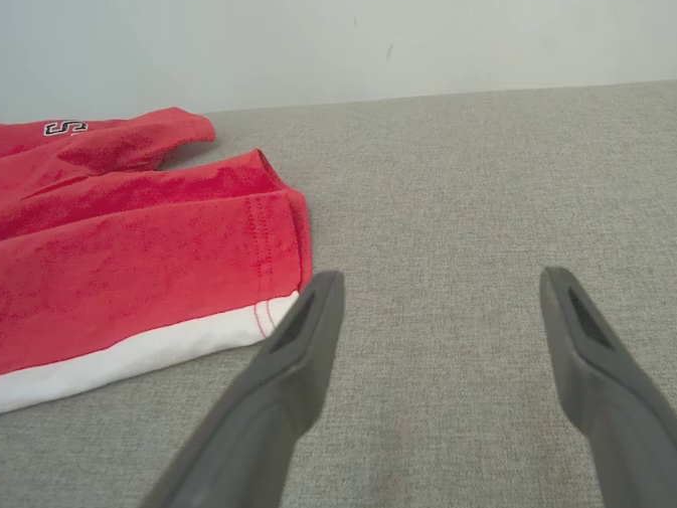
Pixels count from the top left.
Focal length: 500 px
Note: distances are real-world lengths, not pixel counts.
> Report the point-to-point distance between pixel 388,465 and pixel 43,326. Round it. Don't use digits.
sixteen centimetres
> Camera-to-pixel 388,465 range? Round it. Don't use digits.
sixteen centimetres
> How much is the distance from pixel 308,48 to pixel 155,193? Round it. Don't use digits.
thirty-six centimetres
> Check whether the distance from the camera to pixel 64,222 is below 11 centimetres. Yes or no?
no
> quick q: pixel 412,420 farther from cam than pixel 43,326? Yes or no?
no
